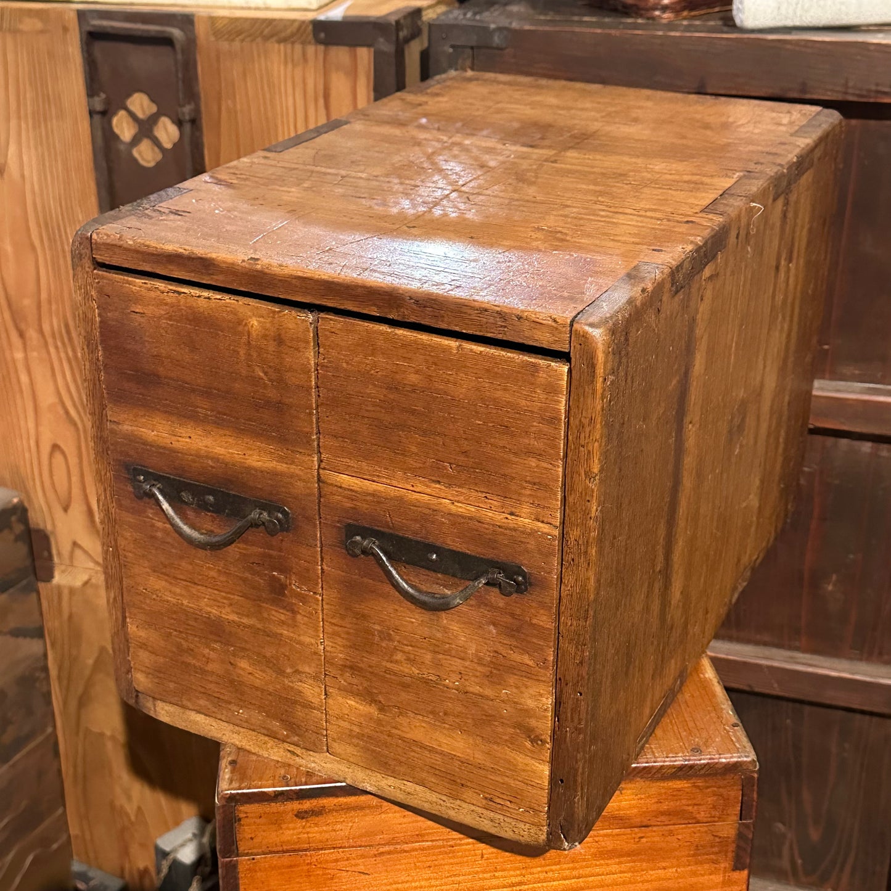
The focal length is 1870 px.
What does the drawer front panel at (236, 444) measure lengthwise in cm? Approximately 24.9 centimetres.
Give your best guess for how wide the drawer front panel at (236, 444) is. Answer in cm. Approximately 11.2 centimetres.
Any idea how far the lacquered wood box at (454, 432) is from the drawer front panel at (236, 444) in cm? Approximately 13.9 centimetres.
